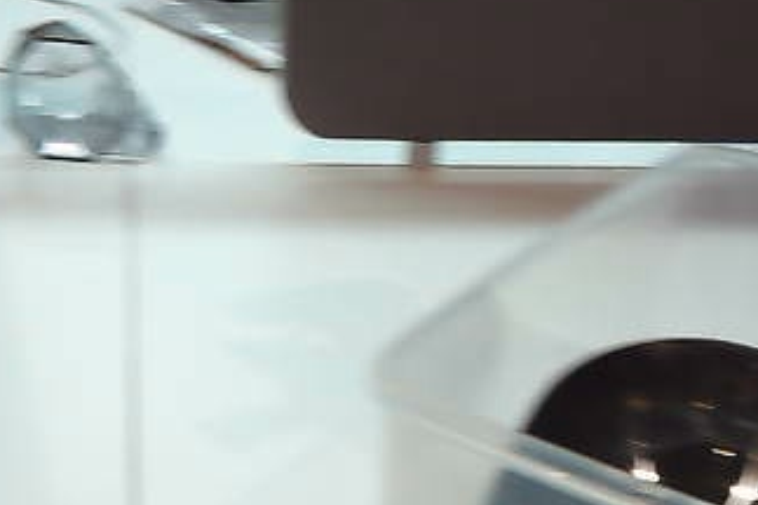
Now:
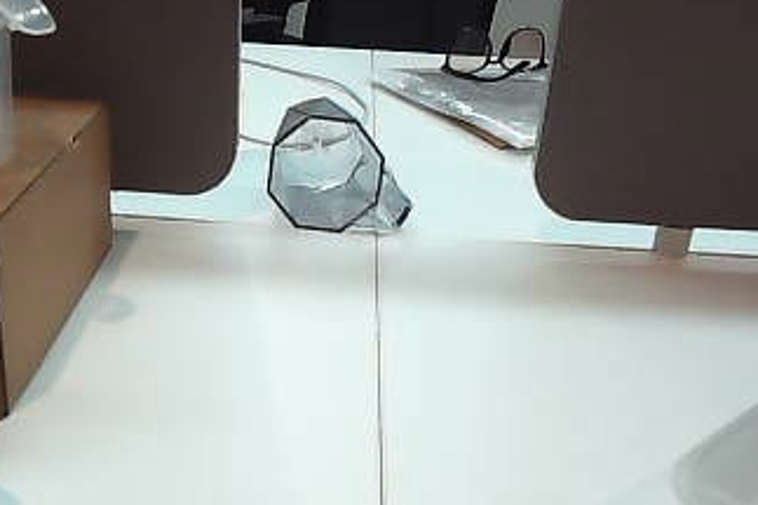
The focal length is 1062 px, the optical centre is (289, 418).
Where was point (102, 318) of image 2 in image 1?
out of view
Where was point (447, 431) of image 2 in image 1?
[200, 357]
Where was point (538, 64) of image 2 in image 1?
out of view
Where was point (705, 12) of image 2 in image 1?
out of view
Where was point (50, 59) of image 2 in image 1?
out of view
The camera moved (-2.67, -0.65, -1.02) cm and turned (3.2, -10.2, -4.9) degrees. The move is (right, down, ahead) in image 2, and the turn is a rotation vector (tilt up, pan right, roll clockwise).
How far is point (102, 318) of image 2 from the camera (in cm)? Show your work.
In image 1: out of view, so can't triangulate
Estimated depth ≈ 60.8 cm
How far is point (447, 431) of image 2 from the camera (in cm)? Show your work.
In image 1: (200, 357)
Lens distortion: small
With the camera's turn undone = (200, 357) rotated by (-3.2, 10.2, 4.9) degrees = (392, 417)
Parallax in x = 392 - 447 = -55 px
Pixels from centre = 392 - 289 = 103 px
Depth = (focal length × move right - pixels from centre × move ahead) / parallax = (1062 × (-2.67) - 103 × (-1.02)) / (-55) = (-2835.54 - (-105.06)) / (-55) = -2730.48 / (-55) = 49.6 cm
